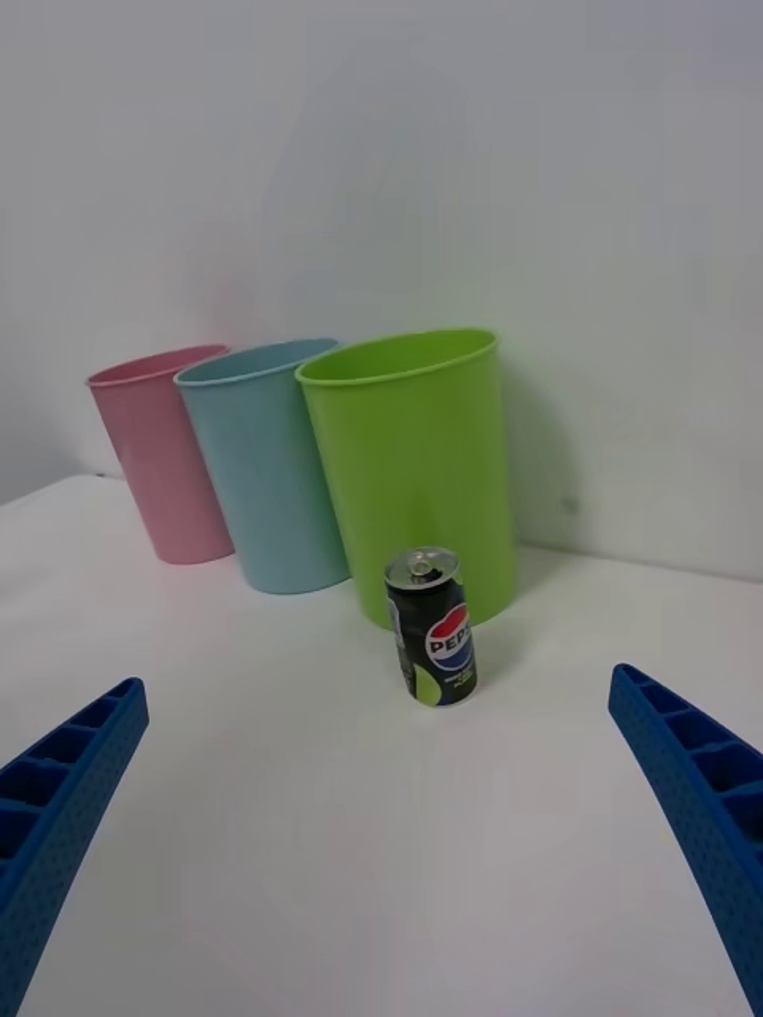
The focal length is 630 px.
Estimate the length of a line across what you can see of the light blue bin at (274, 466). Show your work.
Actual span: about 26.0 cm
Opposite edges: (256, 348), (268, 592)
Span in pixels = sqrt((268 - 256)^2 + (592 - 348)^2) = 244 px
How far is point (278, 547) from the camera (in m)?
0.606
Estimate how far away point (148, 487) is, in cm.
69.8
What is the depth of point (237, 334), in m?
0.739
